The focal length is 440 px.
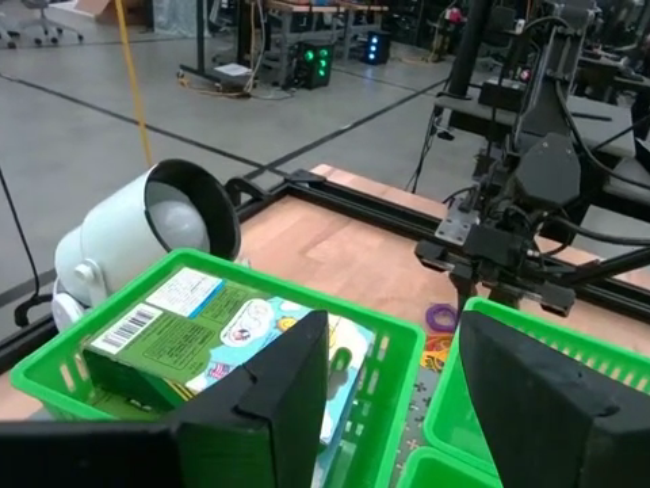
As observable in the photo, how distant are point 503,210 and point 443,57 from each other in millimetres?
6720

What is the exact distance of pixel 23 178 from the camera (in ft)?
8.015

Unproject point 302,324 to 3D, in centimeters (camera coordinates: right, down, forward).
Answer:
(-0.5, 1.7, 9.6)

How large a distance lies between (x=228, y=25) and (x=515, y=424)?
18.503 feet

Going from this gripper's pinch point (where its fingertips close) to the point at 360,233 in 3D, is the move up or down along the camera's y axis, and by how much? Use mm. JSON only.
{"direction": "up", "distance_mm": 37}

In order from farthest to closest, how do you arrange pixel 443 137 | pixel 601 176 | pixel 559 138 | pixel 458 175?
pixel 458 175 > pixel 443 137 > pixel 601 176 > pixel 559 138

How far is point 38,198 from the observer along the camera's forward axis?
229.3cm

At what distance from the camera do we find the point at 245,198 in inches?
30.32

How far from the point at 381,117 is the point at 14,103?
9.831ft

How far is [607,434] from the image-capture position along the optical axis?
0.052 m

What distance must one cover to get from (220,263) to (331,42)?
533.8 centimetres

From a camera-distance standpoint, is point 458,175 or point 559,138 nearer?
point 559,138

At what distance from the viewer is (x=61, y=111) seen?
10.879 ft

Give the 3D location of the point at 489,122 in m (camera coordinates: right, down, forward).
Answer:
(0.389, -0.287, 1.012)

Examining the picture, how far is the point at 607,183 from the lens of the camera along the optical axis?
0.927 m

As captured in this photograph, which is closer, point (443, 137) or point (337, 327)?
point (337, 327)

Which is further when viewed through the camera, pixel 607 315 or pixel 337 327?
pixel 607 315

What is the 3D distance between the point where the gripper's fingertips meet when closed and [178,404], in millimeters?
121

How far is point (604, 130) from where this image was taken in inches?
39.43

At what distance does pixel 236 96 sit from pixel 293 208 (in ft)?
12.425

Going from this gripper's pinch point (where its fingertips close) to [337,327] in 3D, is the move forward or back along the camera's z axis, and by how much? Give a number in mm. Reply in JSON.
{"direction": "forward", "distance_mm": 114}

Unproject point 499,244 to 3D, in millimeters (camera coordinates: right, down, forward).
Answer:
(180, 1, 441)

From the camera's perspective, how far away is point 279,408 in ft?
0.203

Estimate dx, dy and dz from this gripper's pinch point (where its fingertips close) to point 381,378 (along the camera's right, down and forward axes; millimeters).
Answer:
(13, 53, 128)

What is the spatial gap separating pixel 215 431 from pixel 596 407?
50 millimetres

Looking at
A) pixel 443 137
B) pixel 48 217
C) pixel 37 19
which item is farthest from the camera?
pixel 37 19

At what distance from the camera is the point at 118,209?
0.381 meters
